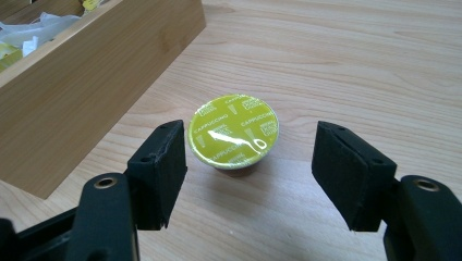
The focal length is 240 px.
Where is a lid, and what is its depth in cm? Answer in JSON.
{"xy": [233, 131], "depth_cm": 13.6}
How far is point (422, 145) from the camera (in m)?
0.156
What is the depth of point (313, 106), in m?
0.186
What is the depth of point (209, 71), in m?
0.227
